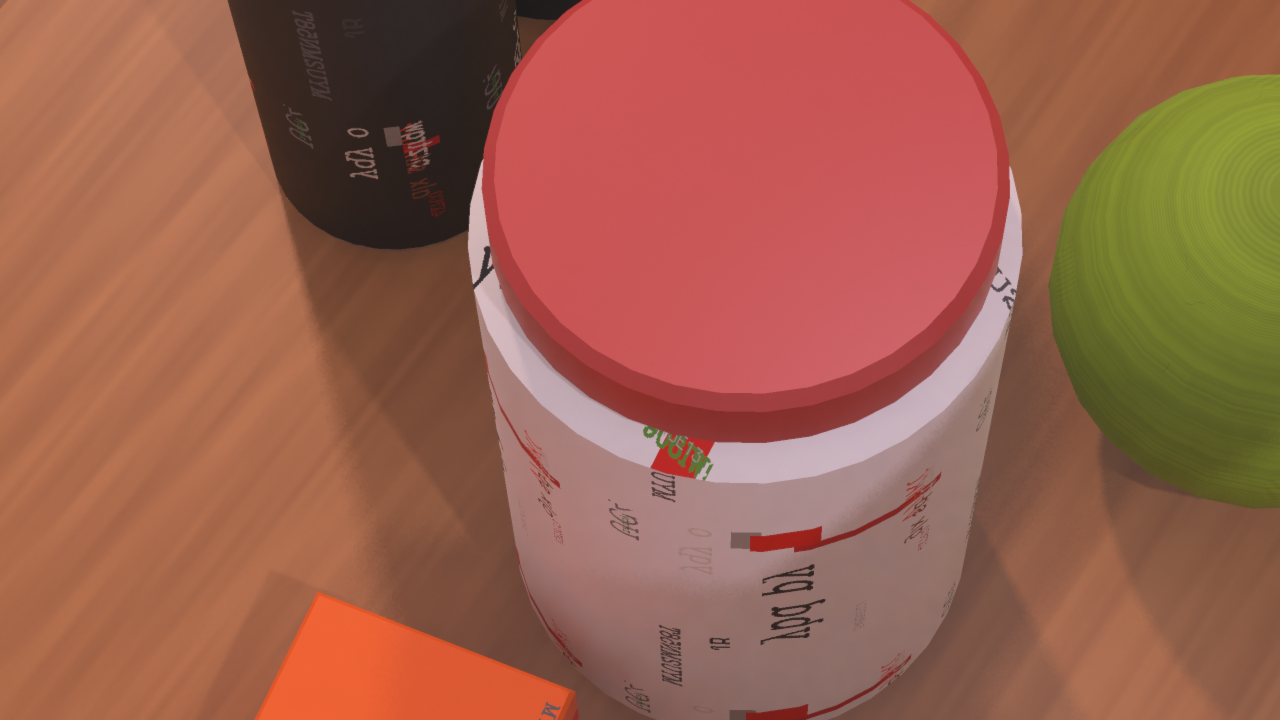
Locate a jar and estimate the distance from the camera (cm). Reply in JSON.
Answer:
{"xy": [743, 341], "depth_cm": 43.4}

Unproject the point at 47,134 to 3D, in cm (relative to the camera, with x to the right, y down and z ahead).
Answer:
(-12.2, -4.7, 61.8)

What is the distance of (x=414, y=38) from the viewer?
0.531m

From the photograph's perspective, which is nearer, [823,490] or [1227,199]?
[823,490]

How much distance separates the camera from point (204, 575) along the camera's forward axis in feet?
1.885

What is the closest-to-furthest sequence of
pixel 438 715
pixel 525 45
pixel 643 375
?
pixel 643 375 < pixel 438 715 < pixel 525 45

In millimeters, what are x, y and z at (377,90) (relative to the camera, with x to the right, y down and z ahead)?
(-48, -49, 543)

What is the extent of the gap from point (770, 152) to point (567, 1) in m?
0.174

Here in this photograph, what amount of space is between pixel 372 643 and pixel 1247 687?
0.540 ft

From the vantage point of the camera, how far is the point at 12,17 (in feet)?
2.069

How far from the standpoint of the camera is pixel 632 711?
0.560m

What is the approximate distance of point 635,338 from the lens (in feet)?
1.426

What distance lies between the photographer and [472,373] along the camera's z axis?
592 millimetres

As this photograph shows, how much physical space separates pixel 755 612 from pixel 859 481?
49mm

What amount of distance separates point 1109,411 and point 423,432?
0.443 ft

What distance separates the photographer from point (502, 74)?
0.567 meters

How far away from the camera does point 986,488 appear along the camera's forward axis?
0.578 metres

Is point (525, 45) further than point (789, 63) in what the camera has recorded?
Yes
